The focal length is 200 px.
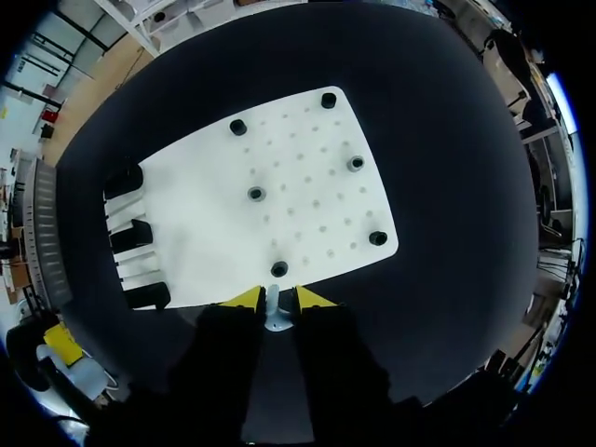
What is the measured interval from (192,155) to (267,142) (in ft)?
0.232

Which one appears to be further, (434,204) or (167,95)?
(167,95)

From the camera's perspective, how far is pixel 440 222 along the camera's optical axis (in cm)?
14.9

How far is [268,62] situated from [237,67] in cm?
3.4

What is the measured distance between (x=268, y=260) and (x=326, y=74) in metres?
0.184

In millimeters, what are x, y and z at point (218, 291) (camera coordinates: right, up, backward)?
(-60, -66, -159)

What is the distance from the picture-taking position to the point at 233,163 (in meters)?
0.157

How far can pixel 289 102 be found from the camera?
0.500 ft

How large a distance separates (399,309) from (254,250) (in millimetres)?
149

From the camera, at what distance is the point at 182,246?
0.161 meters

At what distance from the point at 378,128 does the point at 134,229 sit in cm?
23.0

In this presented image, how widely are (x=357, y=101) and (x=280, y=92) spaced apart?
7.3 centimetres

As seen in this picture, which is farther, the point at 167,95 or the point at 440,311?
the point at 167,95

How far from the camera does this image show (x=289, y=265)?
15.4cm

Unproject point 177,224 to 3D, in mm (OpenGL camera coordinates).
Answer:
(-99, -7, -161)

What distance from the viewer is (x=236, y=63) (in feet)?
0.533

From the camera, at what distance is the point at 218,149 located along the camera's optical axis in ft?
0.516

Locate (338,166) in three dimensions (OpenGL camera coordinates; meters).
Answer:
(0.042, 0.041, -0.150)

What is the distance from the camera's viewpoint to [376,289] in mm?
154

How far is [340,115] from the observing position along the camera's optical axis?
14.9 cm
